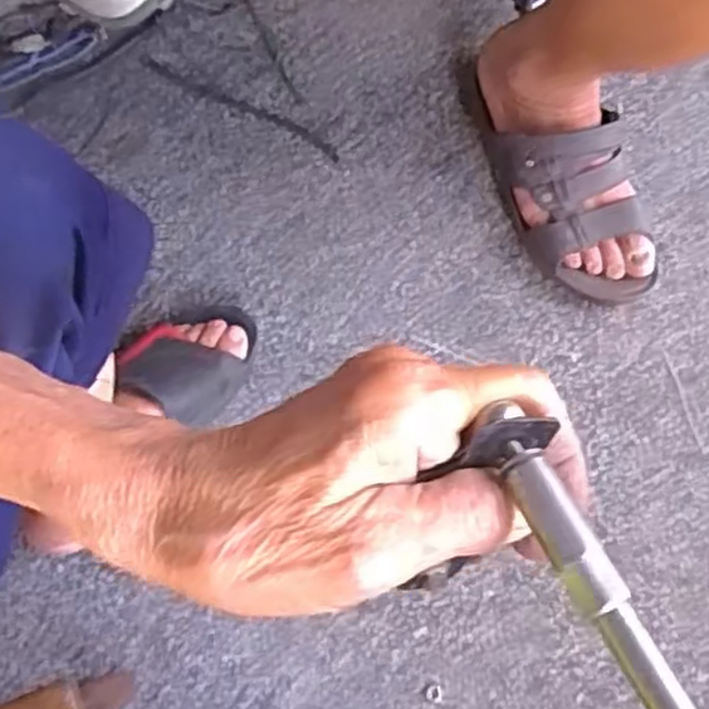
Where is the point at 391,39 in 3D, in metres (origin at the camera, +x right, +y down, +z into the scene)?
(0.039, -0.317, 0.852)

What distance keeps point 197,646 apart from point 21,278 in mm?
454

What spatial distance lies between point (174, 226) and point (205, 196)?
0.136 feet

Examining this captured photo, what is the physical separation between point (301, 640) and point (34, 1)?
25.94 inches

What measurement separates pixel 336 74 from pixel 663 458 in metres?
0.480

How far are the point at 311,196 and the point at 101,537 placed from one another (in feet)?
2.014

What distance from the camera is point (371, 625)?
2.288ft

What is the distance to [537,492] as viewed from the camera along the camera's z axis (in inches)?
8.64

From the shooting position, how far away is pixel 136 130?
0.844 metres

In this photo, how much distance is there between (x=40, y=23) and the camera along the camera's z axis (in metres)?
0.865

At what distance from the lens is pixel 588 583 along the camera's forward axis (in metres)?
0.206

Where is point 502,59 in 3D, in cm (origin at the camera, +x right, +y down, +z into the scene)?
(13.3, -26.3, 74.9)

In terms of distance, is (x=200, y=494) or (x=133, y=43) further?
(x=133, y=43)

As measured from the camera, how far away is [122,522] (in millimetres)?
236

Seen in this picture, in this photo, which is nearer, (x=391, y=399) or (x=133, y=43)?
(x=391, y=399)

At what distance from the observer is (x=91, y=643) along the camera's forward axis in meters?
0.715

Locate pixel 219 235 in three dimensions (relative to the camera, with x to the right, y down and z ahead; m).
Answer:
(-0.124, -0.112, 0.809)

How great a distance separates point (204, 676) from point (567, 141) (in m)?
0.540

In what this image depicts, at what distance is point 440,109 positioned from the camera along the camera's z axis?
82.8cm

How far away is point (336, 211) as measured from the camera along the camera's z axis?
2.658ft
